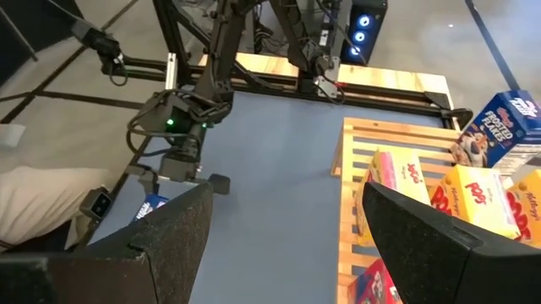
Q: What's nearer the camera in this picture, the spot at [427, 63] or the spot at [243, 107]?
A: The spot at [243, 107].
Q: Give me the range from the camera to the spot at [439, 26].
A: 8.6ft.
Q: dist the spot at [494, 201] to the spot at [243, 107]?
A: 2.0ft.
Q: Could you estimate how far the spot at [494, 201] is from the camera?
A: 0.8ft.
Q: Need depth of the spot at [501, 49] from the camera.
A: 7.8ft.
